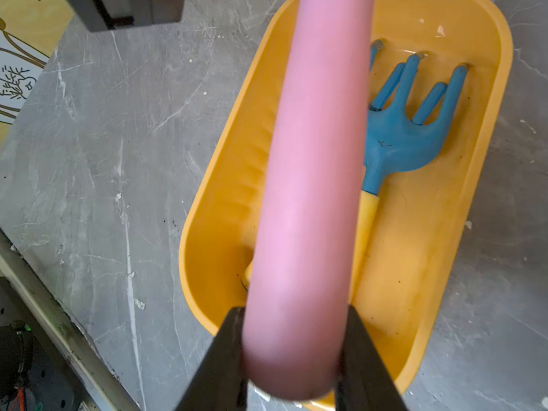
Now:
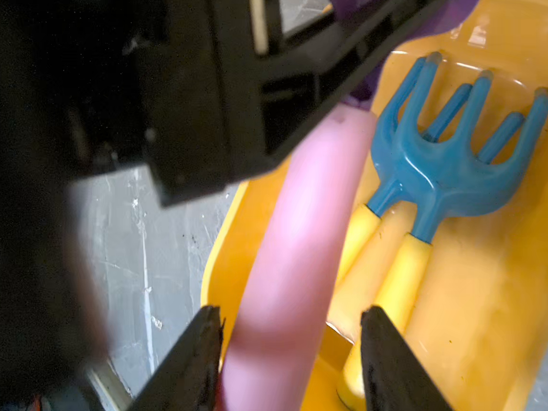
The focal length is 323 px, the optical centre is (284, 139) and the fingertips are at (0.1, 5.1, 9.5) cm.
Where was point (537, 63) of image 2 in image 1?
[458, 44]
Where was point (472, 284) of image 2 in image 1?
[414, 230]
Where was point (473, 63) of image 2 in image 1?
[408, 48]
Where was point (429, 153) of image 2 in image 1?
[374, 119]
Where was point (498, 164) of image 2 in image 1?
[427, 124]
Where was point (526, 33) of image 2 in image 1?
[440, 16]
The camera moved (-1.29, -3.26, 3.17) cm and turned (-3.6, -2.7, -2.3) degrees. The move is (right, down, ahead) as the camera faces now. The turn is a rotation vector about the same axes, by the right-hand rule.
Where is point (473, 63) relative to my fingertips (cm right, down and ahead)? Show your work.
In image 1: (408, 48)
Lens distortion: small
Corrected for the turn = (408, 48) rotated by (3.6, 2.7, 2.3) degrees = (433, 29)
Disparity in x = 433 - 473 = -40 px
Pixels from centre = 433 - 284 = 149 px
Depth = (focal length · move right - pixels from centre · move ahead) / disparity = (323 · (-1.29) - 149 · 3.17) / (-40) = (-416.67 - 472.33) / (-40) = -889 / (-40) = 22.2 cm
Right of the camera ≈ 12.9 cm
Down from the camera ≈ -4.9 cm
Offset = (right, down, depth) - fingertips = (12.9, -4.9, 22.2) - (0.1, 5.1, 9.5) = (12.8, -10.0, 12.7) cm
Between the fingers? no
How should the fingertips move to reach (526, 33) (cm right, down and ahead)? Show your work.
In image 1: (440, 16)
Lens distortion: small
Corrected for the turn = (440, 16) rotated by (3.6, 2.7, 2.3) degrees = (469, -4)
Disparity in x = 469 - 526 = -57 px
Pixels from centre = 469 - 284 = 185 px
Depth = (focal length · move right - pixels from centre · move ahead) / disparity = (323 · (-1.29) - 185 · 3.17) / (-57) = (-416.67 - 586.45) / (-57) = -1003.12 / (-57) = 17.6 cm
Right of the camera ≈ 13.2 cm
Down from the camera ≈ -5.4 cm
Offset = (right, down, depth) - fingertips = (13.2, -5.4, 17.6) - (0.1, 5.1, 9.5) = (13.1, -10.5, 8.1) cm
Between the fingers? no
